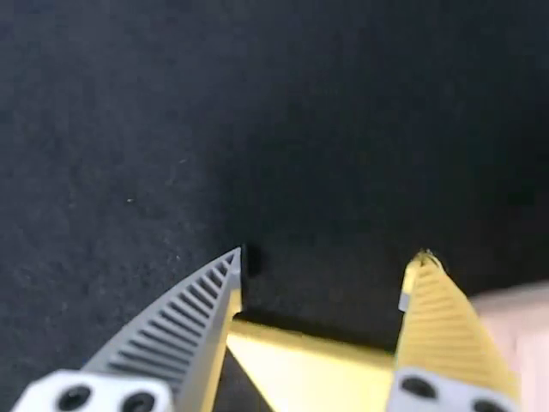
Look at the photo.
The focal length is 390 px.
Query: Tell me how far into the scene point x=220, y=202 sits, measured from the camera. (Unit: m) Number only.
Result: 0.111
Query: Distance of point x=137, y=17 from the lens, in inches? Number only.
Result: 3.9
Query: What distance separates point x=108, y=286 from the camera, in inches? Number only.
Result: 4.7
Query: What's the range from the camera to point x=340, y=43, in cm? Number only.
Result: 9.9
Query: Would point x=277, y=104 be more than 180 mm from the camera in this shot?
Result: no
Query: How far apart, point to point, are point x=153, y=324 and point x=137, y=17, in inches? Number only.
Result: 3.0
